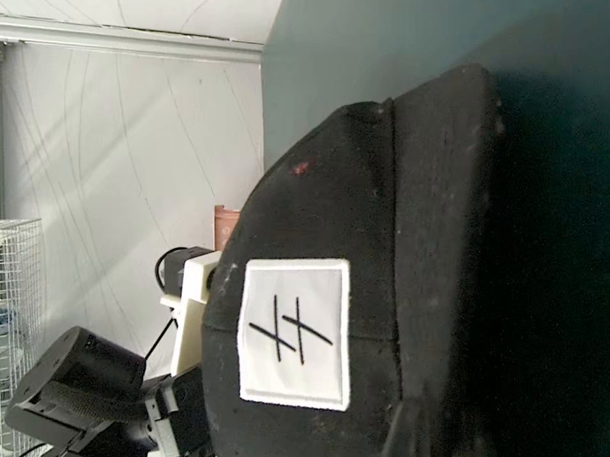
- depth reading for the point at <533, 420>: 11 centimeters
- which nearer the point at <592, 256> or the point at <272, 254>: the point at <592, 256>
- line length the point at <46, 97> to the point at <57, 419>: 56 centimeters
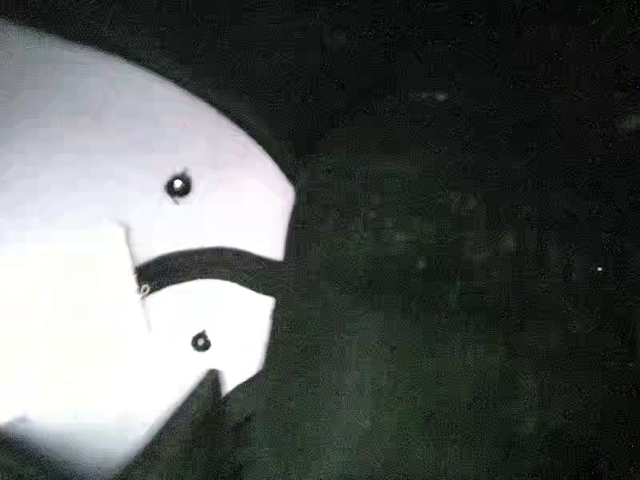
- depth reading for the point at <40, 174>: 8 centimeters
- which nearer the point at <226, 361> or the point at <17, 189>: the point at <17, 189>
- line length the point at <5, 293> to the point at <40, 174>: 4 centimeters
